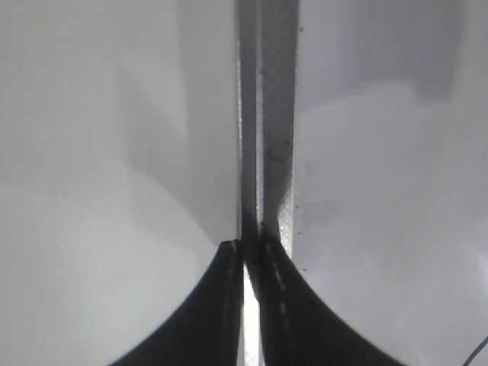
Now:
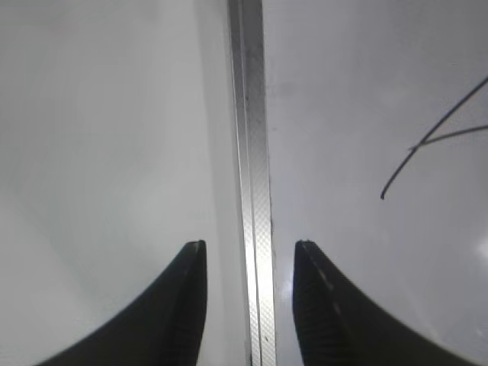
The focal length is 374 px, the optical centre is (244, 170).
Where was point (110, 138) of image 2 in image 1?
[27, 275]
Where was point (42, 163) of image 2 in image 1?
out of view
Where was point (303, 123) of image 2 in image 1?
[351, 260]
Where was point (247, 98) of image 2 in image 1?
[260, 220]
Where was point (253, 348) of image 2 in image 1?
out of view
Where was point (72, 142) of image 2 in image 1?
out of view
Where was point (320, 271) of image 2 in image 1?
on the gripper
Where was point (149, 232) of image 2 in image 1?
out of view
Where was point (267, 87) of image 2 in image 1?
[294, 203]
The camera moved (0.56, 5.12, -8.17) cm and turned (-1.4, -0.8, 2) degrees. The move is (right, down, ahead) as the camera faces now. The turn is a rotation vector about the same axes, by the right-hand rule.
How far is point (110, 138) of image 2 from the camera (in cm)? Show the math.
In image 1: (27, 275)
Lens distortion: small
With the camera's turn undone = (27, 275) rotated by (1.4, 0.8, -2) degrees = (39, 272)
Disparity in y = 272 - 138 = 134 px
Pixels from centre = 272 - 170 = 102 px
Depth = (focal length * move down - pixels from centre * move ahead) / disparity = (374 * 5.12 - 102 * (-8.17)) / 134 = (1914.88 - (-833.34)) / 134 = 2748.22 / 134 = 20.5 cm
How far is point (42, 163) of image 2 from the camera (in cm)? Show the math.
In image 1: out of view, so can't triangulate
Estimated depth ≈ 21.2 cm
